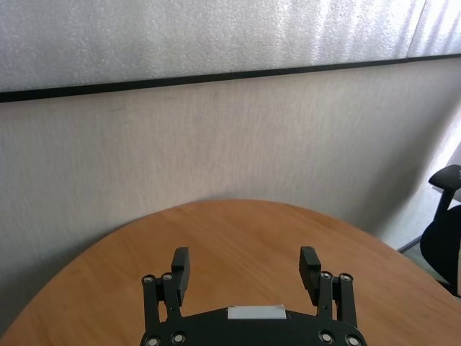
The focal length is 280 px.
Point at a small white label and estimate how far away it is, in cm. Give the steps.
Position in the image: (276, 311)
Edge pixels: (227, 312), (284, 312)
Size in pixels = 284 - 227 = 57 px
True size ≈ 2.3 cm
Depth = focal length · true size / size in pixels = 280 · 2.3 / 57 = 11.3 cm
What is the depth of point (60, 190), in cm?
42.2
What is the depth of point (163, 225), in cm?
50.6
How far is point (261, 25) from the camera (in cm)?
44.2
